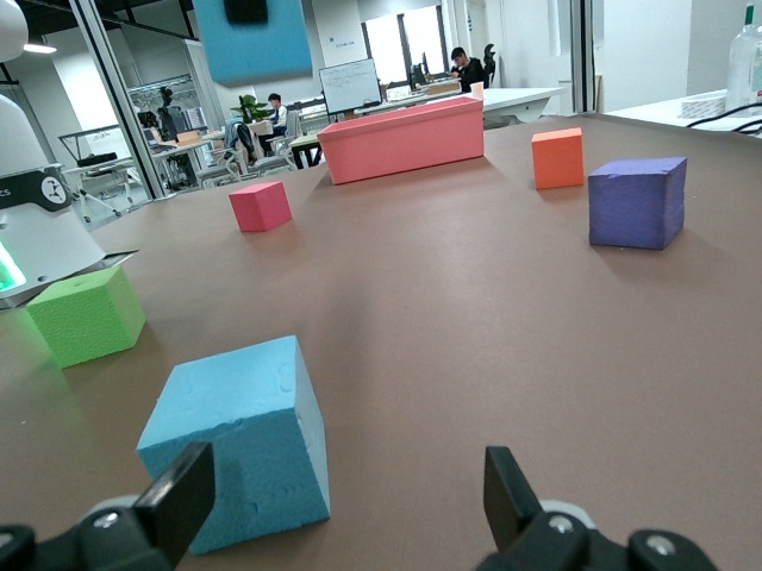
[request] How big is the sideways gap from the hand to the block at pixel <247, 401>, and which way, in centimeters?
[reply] 4.3 to the left
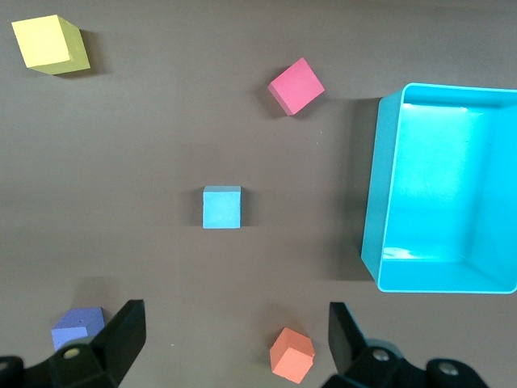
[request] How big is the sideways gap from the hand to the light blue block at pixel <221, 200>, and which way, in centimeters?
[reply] 4.7 to the left
